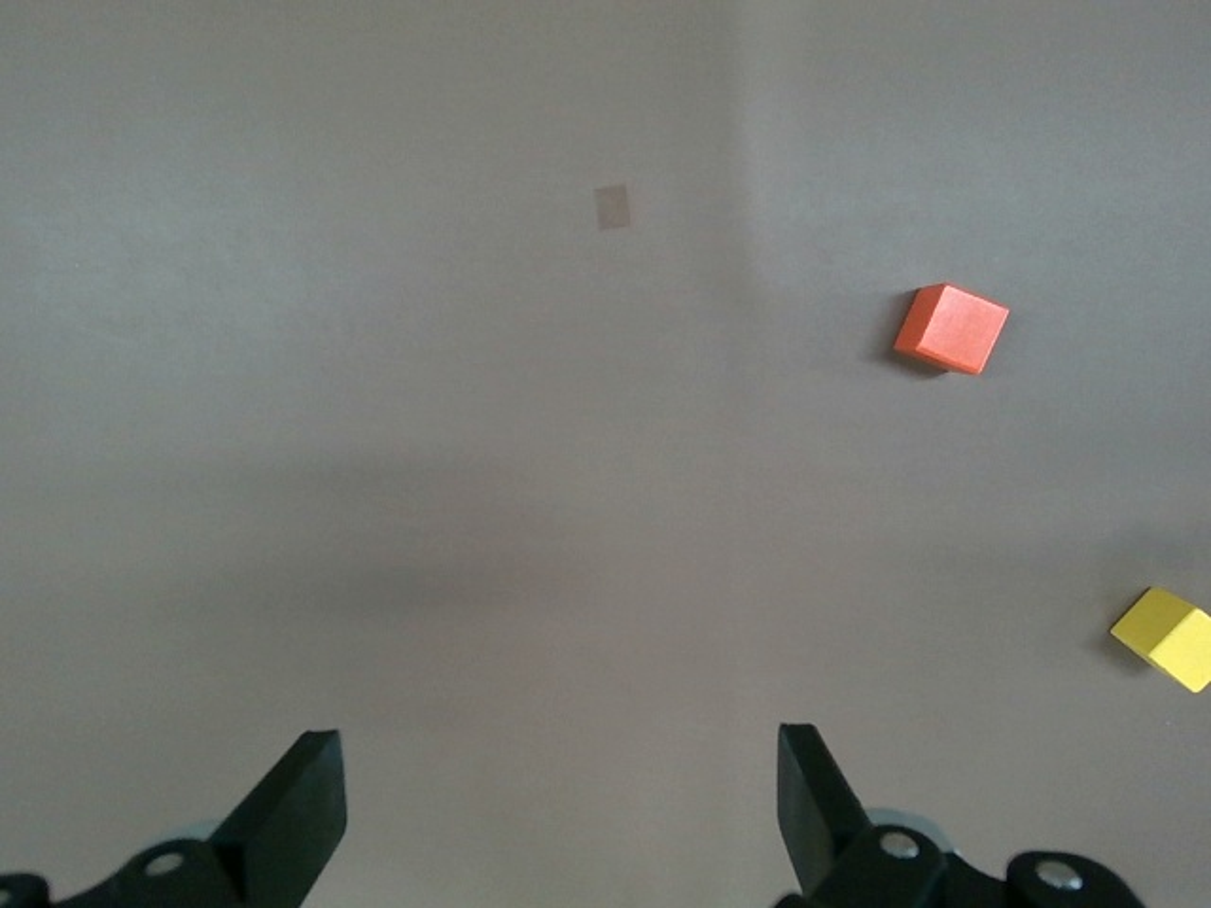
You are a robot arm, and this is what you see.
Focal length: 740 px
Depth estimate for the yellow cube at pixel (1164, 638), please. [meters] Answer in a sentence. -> From the lens, the yellow cube at pixel (1164, 638) is about 0.543 m away.
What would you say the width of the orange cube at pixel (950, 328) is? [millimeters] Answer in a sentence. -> The estimated width of the orange cube at pixel (950, 328) is 62 mm.
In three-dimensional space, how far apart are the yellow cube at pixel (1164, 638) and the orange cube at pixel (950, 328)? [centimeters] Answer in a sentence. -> Going straight from the yellow cube at pixel (1164, 638) to the orange cube at pixel (950, 328) covers 29.1 cm.
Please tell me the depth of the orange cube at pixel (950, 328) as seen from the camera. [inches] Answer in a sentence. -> The depth of the orange cube at pixel (950, 328) is 19.6 in.
